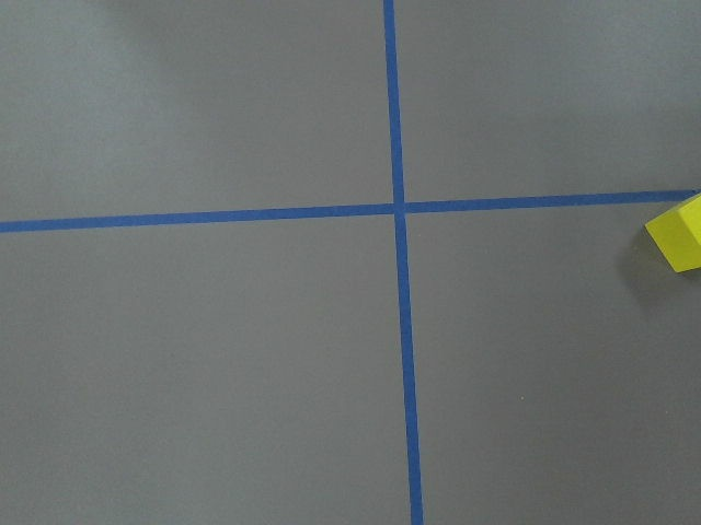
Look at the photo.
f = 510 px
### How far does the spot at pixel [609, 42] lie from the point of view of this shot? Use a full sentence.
Looking through the camera, the spot at pixel [609, 42] is about 451mm away.

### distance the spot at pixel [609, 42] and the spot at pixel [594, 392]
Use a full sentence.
A straight line from the spot at pixel [609, 42] to the spot at pixel [594, 392] would be 306mm long.

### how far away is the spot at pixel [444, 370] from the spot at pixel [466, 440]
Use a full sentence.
The actual distance between the spot at pixel [466, 440] and the spot at pixel [444, 370] is close to 57mm.

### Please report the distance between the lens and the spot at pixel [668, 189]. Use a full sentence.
In this image, the depth of the spot at pixel [668, 189] is roughly 429mm.

